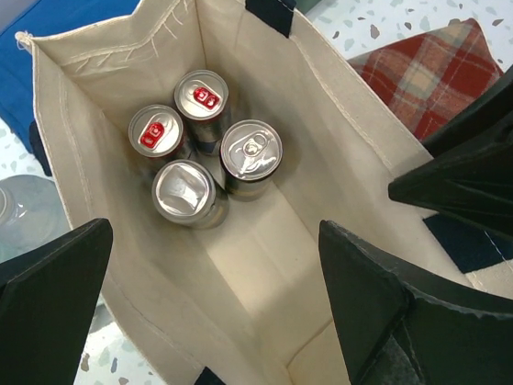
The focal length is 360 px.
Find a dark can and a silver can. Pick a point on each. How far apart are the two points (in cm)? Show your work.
Dark can: at (250, 155), depth ≈ 31.1 cm
Silver can: at (189, 198), depth ≈ 30.1 cm
Difference across the image ≈ 6.4 cm
Depth difference = 31.1 - 30.1 = 1.0 cm
Distance = sqrt(difference across the image^2 + depth difference^2) = sqrt(6.4^2 + 1.0^2) = 6.5 cm
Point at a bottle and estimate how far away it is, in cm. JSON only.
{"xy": [20, 210], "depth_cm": 27.7}
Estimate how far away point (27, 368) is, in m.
0.087
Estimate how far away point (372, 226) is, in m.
0.269
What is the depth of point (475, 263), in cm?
20.4
